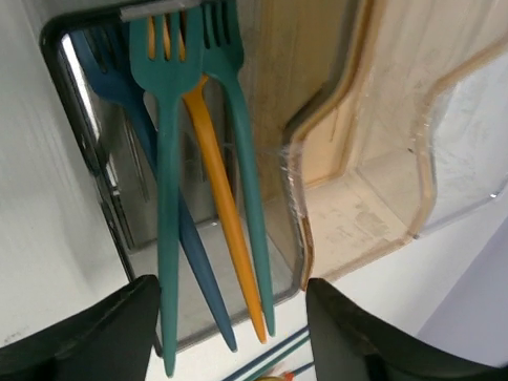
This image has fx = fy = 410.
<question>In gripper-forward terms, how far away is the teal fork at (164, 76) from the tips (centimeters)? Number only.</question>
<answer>4.4</answer>
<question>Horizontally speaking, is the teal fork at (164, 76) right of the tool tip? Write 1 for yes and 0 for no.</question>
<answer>0</answer>
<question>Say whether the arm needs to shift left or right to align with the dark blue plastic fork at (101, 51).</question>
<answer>left</answer>
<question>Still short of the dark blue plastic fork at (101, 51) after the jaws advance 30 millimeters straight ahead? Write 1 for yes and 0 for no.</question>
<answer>1</answer>
